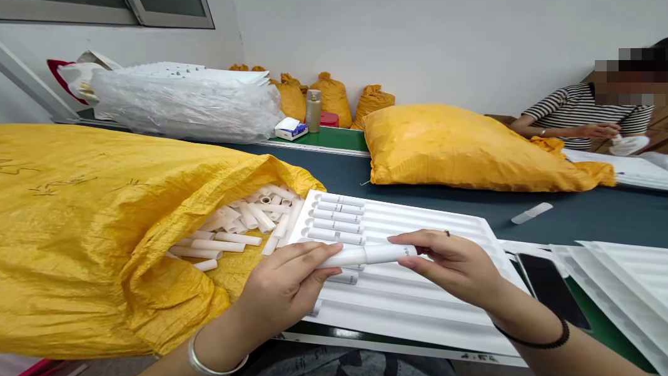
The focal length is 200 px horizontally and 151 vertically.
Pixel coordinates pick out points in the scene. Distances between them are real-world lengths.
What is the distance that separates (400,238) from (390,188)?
0.45 m

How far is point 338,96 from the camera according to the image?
1.96 meters

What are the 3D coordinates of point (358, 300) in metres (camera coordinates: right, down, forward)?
(0.039, 0.234, 0.309)

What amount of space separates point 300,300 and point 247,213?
1.028 feet

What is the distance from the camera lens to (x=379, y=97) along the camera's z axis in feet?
6.68

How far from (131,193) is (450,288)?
1.582 ft

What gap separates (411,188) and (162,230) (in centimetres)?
64.0

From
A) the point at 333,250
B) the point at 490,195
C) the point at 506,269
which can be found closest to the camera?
the point at 333,250

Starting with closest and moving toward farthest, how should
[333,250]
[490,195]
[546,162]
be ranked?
[333,250] → [546,162] → [490,195]

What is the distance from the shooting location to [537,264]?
44.8 cm

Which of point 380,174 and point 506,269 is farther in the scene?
point 380,174

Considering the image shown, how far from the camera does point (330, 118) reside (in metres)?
1.60

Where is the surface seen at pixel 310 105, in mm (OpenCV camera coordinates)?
(-93, -436, 781)

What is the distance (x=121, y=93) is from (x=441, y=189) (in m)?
1.04

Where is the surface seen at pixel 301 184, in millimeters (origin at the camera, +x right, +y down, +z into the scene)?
(-77, -11, 469)

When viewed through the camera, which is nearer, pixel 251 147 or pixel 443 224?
pixel 443 224

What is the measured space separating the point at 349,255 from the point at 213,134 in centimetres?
72.7

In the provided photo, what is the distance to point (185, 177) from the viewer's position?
394mm

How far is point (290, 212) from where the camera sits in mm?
446

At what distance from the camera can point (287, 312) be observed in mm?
168

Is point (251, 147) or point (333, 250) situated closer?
point (333, 250)

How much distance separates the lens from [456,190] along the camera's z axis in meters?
0.67

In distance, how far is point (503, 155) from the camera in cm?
55.0
